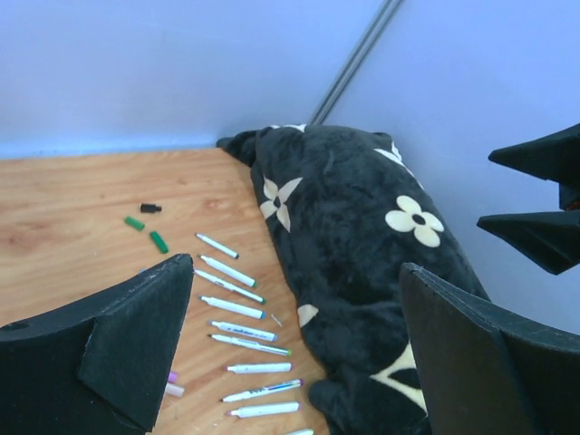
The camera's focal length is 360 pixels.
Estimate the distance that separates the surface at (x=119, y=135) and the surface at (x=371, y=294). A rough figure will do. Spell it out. Fifty-four centimetres.
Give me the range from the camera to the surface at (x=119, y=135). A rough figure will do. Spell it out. Sixty-six centimetres.
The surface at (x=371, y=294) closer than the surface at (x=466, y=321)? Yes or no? No.
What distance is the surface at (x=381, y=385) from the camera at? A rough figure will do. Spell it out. Forty-five centimetres.
